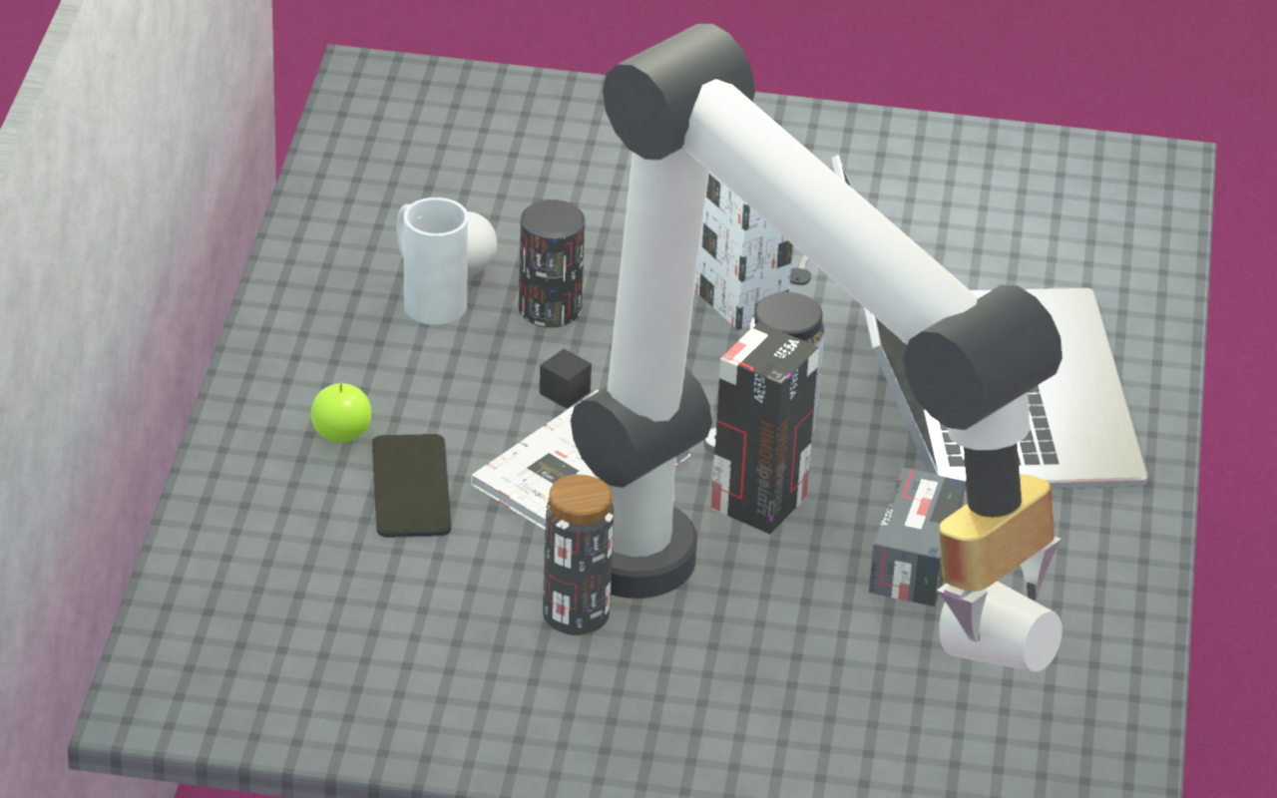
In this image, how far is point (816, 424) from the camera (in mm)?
4034

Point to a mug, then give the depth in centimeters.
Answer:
(434,259), 409.6 centimeters

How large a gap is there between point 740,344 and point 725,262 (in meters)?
0.31

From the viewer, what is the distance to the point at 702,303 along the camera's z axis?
13.759 ft

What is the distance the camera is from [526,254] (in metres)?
4.10

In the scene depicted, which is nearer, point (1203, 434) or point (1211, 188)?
point (1211, 188)

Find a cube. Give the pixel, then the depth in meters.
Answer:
[565,378], 4.027 meters

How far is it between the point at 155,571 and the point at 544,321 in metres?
0.54

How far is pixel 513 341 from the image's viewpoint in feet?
13.55

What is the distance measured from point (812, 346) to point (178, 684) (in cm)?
68.2

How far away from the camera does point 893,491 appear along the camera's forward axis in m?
3.87

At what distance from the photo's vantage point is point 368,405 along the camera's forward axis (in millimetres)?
3977

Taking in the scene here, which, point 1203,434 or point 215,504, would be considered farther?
point 1203,434

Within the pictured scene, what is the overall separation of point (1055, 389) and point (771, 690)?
540 mm

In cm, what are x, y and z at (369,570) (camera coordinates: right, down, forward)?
(-25.8, 16.4, 384.5)

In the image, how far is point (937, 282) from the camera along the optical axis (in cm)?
335.9

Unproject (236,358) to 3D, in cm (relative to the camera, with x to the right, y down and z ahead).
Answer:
(-41.0, -4.1, 409.2)

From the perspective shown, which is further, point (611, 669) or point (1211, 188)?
point (1211, 188)

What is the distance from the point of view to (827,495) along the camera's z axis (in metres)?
3.96
